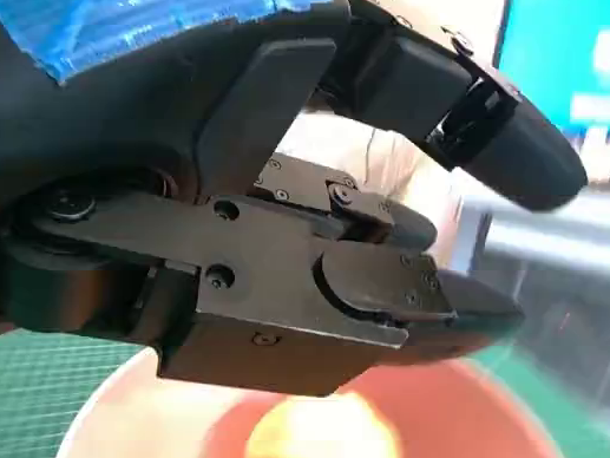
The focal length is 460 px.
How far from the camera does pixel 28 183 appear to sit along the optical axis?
57 millimetres

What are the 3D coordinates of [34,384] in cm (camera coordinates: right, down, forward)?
(-19.5, 11.2, 33.7)

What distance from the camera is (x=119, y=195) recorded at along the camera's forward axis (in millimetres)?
66

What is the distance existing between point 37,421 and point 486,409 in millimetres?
281

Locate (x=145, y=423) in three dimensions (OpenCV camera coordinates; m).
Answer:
(-0.069, 0.084, 0.201)

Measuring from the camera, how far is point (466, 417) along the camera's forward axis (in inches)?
9.92

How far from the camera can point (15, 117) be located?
0.05 m

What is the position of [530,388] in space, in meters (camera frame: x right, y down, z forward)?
(0.208, 0.147, 0.414)

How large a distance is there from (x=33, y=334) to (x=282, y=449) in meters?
0.28

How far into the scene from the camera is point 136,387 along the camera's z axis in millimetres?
196

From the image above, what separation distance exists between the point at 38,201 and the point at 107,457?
0.511ft

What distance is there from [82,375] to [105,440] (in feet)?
0.66

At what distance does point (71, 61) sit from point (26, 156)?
0.01 metres

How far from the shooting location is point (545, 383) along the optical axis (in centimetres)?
42.8

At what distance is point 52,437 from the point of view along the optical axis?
0.961 ft

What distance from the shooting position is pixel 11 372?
0.34m

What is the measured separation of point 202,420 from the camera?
228 millimetres

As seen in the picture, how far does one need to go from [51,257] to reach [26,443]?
29.5cm
